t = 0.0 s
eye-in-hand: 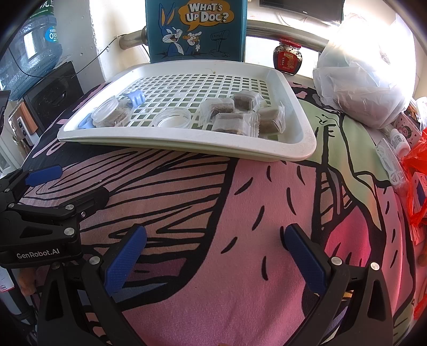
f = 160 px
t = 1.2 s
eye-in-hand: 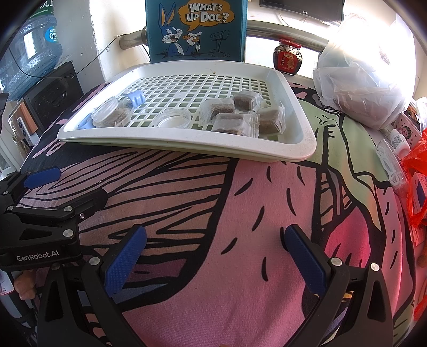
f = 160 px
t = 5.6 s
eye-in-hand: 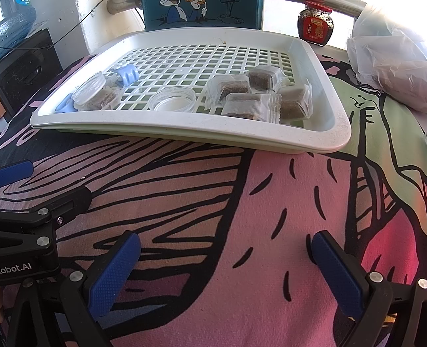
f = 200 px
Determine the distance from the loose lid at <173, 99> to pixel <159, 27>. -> 33 centimetres
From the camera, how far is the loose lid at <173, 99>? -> 18 centimetres
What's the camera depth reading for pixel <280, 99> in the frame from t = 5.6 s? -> 14 centimetres
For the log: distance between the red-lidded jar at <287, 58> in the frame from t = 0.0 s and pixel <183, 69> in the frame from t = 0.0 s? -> 28 centimetres
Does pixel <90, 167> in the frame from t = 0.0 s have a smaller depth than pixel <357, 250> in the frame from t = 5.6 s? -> no
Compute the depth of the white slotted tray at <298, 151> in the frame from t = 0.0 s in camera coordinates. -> 11 centimetres
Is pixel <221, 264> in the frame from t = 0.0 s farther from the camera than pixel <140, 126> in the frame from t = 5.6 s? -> no
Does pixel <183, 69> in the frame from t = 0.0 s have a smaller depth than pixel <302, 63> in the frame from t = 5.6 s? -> no
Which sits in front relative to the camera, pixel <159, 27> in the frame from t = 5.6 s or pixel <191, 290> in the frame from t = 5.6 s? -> pixel <191, 290> in the frame from t = 5.6 s
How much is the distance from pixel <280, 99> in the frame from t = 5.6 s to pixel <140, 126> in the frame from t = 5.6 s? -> 10 centimetres
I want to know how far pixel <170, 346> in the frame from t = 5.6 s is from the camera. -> 7 centimetres
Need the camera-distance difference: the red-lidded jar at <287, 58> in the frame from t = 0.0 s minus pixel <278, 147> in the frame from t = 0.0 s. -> 20 centimetres
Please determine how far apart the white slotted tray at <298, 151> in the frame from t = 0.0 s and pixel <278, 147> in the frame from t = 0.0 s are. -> 2 centimetres
